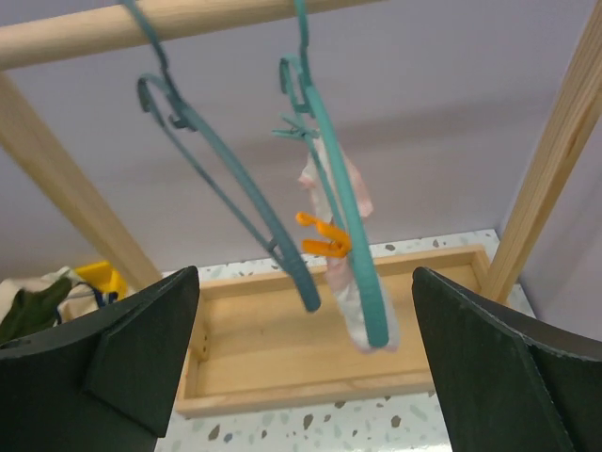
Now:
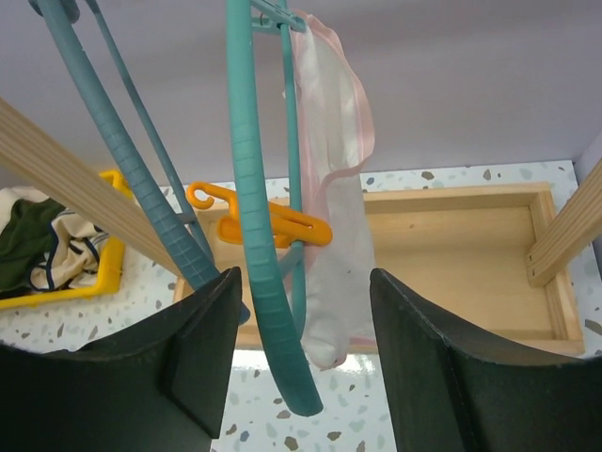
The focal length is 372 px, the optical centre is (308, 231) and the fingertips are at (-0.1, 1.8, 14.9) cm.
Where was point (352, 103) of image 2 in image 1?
[351, 182]
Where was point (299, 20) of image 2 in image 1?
[315, 131]
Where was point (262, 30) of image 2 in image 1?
[290, 139]
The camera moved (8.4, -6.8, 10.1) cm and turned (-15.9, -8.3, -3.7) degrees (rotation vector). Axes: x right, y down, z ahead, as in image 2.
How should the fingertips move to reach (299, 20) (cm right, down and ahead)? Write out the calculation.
Match in image 1: (315, 131)
Lens distortion: small
Corrected for the turn = (315, 131) rotated by (15.9, 8.3, 3.7) degrees = (385, 8)
Shift in x = 385 - 299 = 86 px
Pixels from centre = 385 - 308 = 77 px
Depth = (focal length * move right - pixels from centre * move ahead) / shift = (372 * 8.4 - 77 * 10.1) / 86 = (3124.8 - 777.7) / 86 = 2347.1 / 86 = 27.3 cm
Right of the camera: about -0.7 cm
Down from the camera: about -15.7 cm
From the fingertips = (right, down, depth) - fingertips = (-0.7, -15.7, 27.3) - (-0.1, 1.8, 14.9) = (-0.6, -17.5, 12.4) cm
Between the fingers? no
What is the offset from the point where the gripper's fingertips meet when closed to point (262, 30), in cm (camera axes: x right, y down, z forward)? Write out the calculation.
Match in image 1: (290, 139)
Lens distortion: small
Corrected for the turn = (290, 139) rotated by (15.9, 8.3, 3.7) degrees = (356, 18)
Shift in x = 356 - 262 = 94 px
Pixels from centre = 356 - 308 = 48 px
Depth = (focal length * move right - pixels from centre * move ahead) / shift = (372 * 8.4 - 48 * 10.1) / 94 = (3124.8 - 484.8) / 94 = 2640 / 94 = 28.1 cm
Right of the camera: about -3.5 cm
Down from the camera: about -15.4 cm
From the fingertips = (right, down, depth) - fingertips = (-3.5, -15.4, 28.1) - (-0.1, 1.8, 14.9) = (-3.4, -17.2, 13.2) cm
Between the fingers? no
